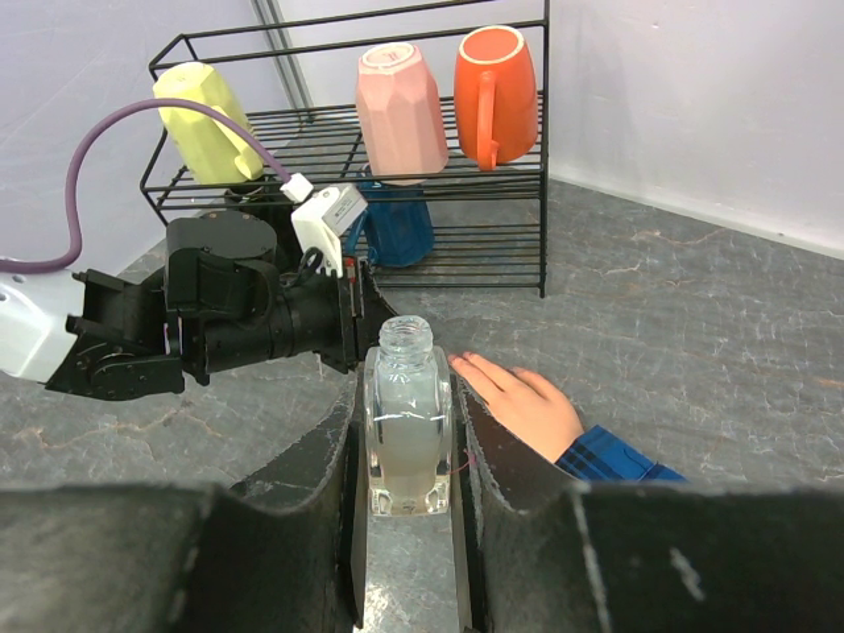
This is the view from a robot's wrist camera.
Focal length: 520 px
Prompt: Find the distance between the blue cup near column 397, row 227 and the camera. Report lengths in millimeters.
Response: 590 mm or so.

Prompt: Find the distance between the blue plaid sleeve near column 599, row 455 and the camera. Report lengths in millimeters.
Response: 403 mm or so.

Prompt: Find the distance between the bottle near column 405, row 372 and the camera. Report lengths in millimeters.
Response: 122 mm or so.

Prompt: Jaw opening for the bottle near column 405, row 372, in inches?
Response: 0.8 in, roughly.

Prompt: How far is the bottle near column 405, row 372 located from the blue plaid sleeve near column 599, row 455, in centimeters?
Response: Straight line: 33.0 cm.

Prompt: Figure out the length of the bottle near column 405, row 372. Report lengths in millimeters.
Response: Roughly 51 mm at its longest.

